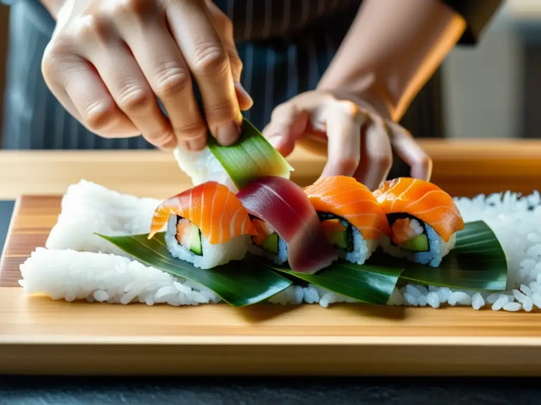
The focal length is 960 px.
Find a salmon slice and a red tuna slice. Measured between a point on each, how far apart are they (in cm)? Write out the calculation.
Salmon slice: pixel (206, 212), depth ≈ 42.8 cm
Red tuna slice: pixel (290, 221), depth ≈ 43.0 cm
Gap in the image plane ≈ 3.8 cm
Depth gap = 43.0 - 42.8 = 0.2 cm
Straight-line distance = sqrt(gap in the image plane^2 + depth gap^2) = sqrt(3.8^2 + 0.2^2) = 3.8 cm
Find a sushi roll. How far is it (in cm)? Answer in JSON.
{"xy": [204, 225], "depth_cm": 42.9}
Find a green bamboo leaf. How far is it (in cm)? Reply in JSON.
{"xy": [215, 279], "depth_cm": 42.5}
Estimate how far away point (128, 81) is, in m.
0.42
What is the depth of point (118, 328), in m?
0.40
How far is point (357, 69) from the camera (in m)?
0.59
